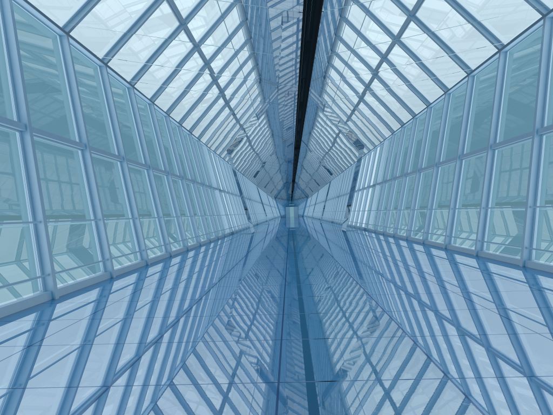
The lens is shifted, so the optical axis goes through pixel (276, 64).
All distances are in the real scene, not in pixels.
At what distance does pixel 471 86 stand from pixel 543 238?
22.8 metres

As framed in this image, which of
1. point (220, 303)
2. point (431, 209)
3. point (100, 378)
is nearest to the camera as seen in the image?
point (100, 378)

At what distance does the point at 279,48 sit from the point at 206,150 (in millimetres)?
17563

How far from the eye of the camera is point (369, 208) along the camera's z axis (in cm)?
3769

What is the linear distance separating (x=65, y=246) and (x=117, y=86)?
37.0 ft

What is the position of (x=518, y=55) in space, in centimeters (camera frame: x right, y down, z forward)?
(1970, -73, 3726)

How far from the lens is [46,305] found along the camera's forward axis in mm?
5413

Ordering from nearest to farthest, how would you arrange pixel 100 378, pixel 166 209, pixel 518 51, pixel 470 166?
pixel 100 378 → pixel 166 209 → pixel 470 166 → pixel 518 51

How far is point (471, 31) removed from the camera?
8.79 meters

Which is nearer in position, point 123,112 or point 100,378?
point 100,378

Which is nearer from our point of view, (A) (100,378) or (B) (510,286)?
(A) (100,378)

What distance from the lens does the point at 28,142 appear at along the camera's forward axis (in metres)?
6.43

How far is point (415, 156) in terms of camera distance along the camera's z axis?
31010 mm

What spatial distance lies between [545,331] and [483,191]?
664 centimetres

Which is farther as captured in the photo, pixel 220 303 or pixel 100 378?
pixel 220 303

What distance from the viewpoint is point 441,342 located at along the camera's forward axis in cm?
342

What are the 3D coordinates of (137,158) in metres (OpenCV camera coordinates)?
(-8.47, 5.67, 27.86)

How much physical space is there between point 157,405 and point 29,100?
39402 mm

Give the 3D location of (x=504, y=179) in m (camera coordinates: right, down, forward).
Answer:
(14.57, 7.31, 29.27)

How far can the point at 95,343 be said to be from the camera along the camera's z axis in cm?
369

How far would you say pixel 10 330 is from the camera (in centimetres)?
419

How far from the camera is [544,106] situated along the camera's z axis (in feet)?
27.5

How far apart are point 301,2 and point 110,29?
4.13 meters
